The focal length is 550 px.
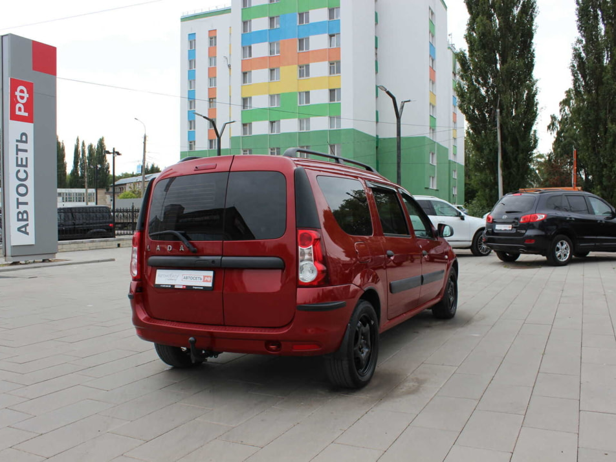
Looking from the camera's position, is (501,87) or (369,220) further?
(501,87)

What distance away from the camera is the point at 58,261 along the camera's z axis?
635 inches

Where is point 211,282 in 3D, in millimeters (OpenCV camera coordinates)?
(-711, 381, 4050)

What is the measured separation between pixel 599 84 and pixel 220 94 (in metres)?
33.9

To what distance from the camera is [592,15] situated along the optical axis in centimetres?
2668

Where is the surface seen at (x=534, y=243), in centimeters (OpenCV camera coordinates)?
(515, 29, 1248)

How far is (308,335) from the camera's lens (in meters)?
3.83

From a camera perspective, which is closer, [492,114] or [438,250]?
[438,250]

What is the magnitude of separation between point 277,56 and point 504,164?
2126 centimetres

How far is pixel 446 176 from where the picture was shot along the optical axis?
50821 mm

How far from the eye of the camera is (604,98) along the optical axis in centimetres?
2560

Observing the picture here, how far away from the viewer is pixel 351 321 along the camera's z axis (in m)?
4.11

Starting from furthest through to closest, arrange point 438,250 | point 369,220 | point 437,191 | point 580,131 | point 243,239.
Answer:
point 437,191, point 580,131, point 438,250, point 369,220, point 243,239

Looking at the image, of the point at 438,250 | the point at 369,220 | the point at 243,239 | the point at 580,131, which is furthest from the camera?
the point at 580,131

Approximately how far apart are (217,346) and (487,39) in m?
30.1

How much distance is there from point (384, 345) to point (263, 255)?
2299mm

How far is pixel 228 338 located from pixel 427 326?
3.32m

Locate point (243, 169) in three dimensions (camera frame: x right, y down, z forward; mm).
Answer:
(-488, -469, 4152)

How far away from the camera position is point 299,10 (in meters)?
42.0

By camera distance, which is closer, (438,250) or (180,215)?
(180,215)

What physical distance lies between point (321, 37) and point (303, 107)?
5.41 meters

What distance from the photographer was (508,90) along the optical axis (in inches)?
1157

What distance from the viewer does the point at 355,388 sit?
4.22 m
